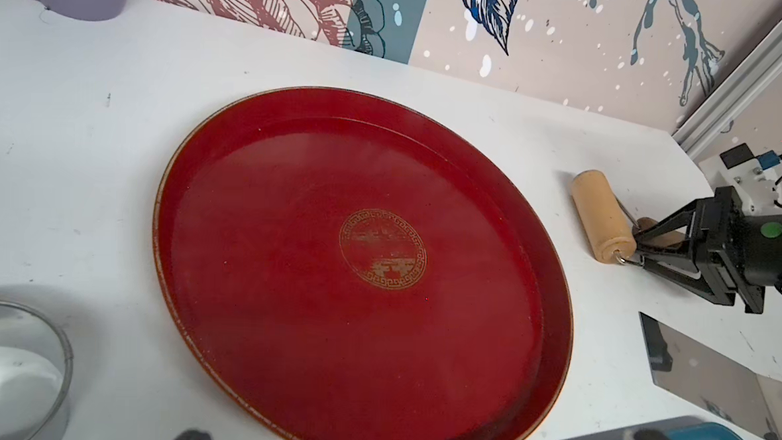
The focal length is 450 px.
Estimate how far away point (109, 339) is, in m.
0.225
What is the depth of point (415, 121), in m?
0.439
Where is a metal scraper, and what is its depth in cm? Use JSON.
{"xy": [776, 409], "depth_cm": 41.9}
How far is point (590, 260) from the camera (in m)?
0.450
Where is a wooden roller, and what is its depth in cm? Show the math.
Position in the image: (608, 229)
Endpoints: (586, 170), (619, 256)
Size in the image = √((619 − 586)² + (256 − 170)²) = 92 px
Physical size ≈ 9.4 cm
Distance from the camera = focal length × physical size / size in the image = 450 × 9.4 / 92 = 46.0 cm
